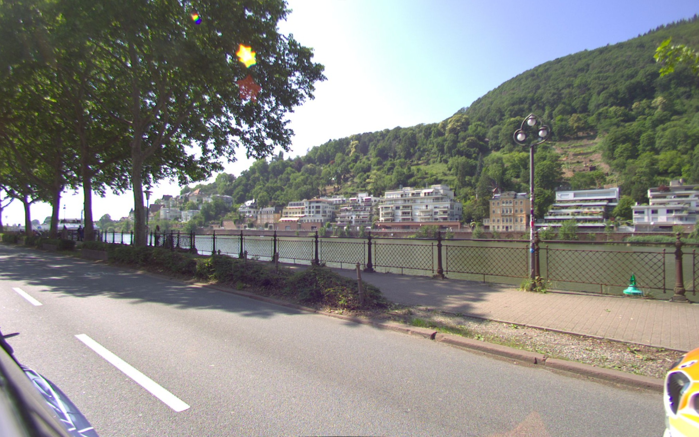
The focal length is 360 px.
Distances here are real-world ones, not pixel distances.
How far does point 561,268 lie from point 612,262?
0.96 meters

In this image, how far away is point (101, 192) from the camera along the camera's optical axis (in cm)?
5069

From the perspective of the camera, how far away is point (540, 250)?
334 inches

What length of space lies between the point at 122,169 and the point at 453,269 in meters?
38.9

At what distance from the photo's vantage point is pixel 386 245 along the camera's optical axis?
453 inches

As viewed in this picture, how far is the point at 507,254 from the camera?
899 centimetres

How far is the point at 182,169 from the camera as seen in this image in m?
29.6

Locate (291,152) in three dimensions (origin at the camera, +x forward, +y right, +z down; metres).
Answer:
(22.37, -3.25, -3.88)

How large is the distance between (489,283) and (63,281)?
39.2ft

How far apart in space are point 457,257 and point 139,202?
17412 mm

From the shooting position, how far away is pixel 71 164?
1569 inches

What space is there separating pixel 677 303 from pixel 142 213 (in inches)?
853

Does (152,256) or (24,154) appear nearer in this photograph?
(152,256)

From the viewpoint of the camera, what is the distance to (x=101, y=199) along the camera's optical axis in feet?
167

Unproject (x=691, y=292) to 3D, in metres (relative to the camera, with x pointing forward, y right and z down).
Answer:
(6.73, 6.43, 1.35)

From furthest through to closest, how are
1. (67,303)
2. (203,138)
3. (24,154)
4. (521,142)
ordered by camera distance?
(24,154) → (203,138) → (521,142) → (67,303)

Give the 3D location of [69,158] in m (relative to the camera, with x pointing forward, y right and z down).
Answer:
(39.94, -30.19, -6.25)

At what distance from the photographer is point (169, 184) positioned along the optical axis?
1319 inches

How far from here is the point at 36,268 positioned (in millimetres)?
13729

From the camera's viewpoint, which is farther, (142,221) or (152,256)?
(142,221)

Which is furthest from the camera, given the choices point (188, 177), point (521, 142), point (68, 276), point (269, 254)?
point (188, 177)

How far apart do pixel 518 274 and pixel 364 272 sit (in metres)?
4.58
